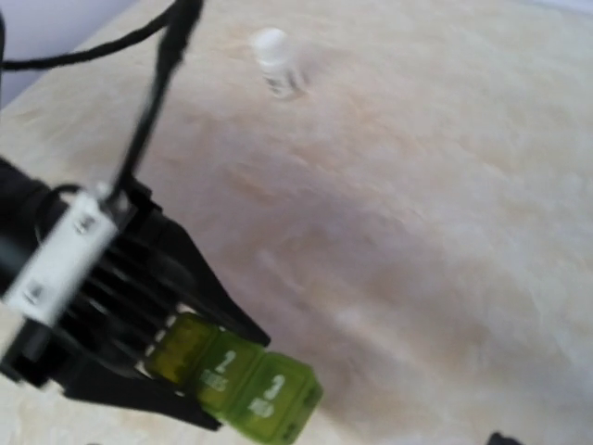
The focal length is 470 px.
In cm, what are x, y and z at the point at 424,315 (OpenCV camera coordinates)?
(7.8, 5.5, 27.1)

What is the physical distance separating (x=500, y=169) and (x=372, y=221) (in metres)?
0.099

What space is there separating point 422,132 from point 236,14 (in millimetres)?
341

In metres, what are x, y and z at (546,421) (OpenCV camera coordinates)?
(0.131, 0.102, 0.215)

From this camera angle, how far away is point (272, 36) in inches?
15.56

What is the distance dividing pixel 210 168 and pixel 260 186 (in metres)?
0.059

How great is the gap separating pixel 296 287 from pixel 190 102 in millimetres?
263

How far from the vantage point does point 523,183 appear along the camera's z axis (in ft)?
0.992

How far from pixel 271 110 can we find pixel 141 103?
0.174 metres

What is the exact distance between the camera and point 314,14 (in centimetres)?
51.6

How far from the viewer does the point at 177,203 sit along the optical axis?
0.392 m

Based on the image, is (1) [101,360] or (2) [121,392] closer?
(1) [101,360]

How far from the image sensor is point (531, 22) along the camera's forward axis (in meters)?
0.401

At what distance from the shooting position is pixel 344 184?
34.9cm

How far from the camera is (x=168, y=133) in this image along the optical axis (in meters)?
0.458

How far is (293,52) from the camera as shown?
1.570ft

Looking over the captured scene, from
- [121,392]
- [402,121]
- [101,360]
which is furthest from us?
[402,121]

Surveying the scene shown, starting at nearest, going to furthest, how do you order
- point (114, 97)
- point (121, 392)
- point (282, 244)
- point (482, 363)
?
point (121, 392) → point (482, 363) → point (282, 244) → point (114, 97)

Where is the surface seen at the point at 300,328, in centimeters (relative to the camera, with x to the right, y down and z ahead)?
(0.5, 6.6, 29.0)

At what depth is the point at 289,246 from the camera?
1.084 feet

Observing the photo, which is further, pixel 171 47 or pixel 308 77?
pixel 308 77

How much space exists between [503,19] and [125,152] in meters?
0.397

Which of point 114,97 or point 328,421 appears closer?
point 328,421
